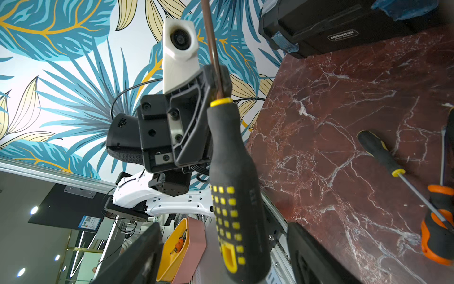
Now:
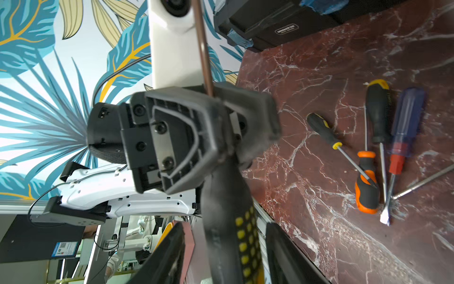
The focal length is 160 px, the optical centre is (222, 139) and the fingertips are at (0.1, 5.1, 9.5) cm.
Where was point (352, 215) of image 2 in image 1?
[411, 259]
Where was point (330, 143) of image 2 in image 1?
[389, 169]
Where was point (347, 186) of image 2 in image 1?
[407, 223]
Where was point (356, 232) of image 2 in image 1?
[415, 281]
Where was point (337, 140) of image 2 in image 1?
[399, 166]
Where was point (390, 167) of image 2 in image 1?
out of view
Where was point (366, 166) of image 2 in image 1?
[440, 203]
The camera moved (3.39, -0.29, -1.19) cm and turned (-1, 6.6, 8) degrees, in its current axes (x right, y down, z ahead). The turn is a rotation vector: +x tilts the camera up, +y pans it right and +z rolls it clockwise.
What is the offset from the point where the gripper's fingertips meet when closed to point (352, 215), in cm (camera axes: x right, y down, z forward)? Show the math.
In image 1: (411, 259)
Lens distortion: small
Without the rotation = (411, 259) rotated by (1, -6.6, -8) degrees = (382, 218)
Parallax in x = 382 − 352 = 30 px
Pixels from centre = 382 − 222 = 160 px
Depth = (focal length × move right − pixels from centre × move ahead) ÷ parallax = (160 × 3.39 − 160 × (-1.19)) ÷ 30 = (542.4 − (-190.4)) ÷ 30 = 732.8 ÷ 30 = 24.4 cm
Right of the camera ≈ 19.8 cm
Down from the camera ≈ 10.9 cm
Offset = (right, down, depth) − fingertips = (19.8, 10.9, 24.4) − (0.1, 5.1, 9.5) = (19.7, 5.8, 14.9) cm
Is that point where the fingertips would close? no
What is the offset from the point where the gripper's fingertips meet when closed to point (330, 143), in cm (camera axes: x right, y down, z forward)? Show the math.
In image 1: (389, 169)
Lens distortion: small
Without the rotation = (389, 169) rotated by (1, -6.6, -8) degrees = (356, 143)
Parallax in x = 356 − 330 = 26 px
Pixels from centre = 356 − 222 = 134 px
Depth = (focal length × move right − pixels from centre × move ahead) ÷ parallax = (160 × 3.39 − 134 × (-1.19)) ÷ 26 = (542.4 − (-159.46)) ÷ 26 = 701.86 ÷ 26 = 27.0 cm
Right of the camera = (x − centre x) × depth ÷ focal length = (330 − 222) × 27.0 ÷ 160 = 18.2 cm
Down from the camera = (y − centre y) × depth ÷ focal length = (143 − 139) × 27.0 ÷ 160 = 0.7 cm
Offset = (right, down, depth) − fingertips = (18.2, 0.7, 27.0) − (0.1, 5.1, 9.5) = (18.1, -4.4, 17.5) cm
Is that point where the fingertips would close? no
